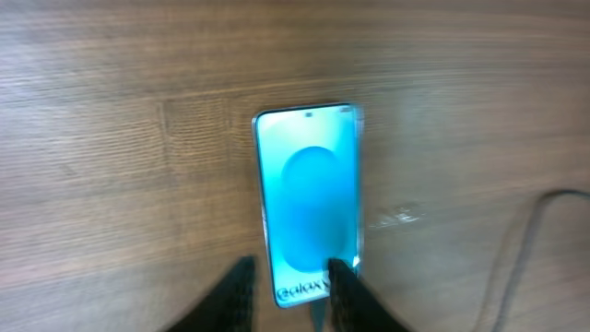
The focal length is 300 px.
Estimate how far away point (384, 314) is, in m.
0.062
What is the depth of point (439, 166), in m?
0.243
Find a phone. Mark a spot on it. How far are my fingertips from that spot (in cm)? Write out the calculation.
Where the fingertips would meet: pixel (292, 272), depth ≈ 9.5 cm
Phone: pixel (306, 136), depth ≈ 19.2 cm
Forward = object depth - fingertip depth = 19.2 - 9.5 = 9.7 cm
Right of the fingertips ≈ 0.8 cm
Down from the fingertips ≈ -5.3 cm
Total distance = sqrt(forward^2 + right^2 + down^2) = sqrt(9.7^2 + 0.8^2 + (-5.3)^2) = 11.1 cm
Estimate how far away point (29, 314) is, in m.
0.175
